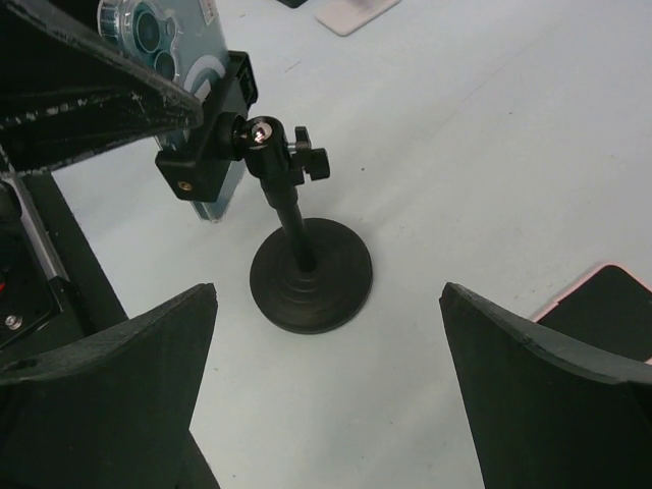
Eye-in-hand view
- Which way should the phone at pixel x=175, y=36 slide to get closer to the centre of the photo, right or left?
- Right.
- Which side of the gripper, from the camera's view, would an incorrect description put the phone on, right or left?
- Right.
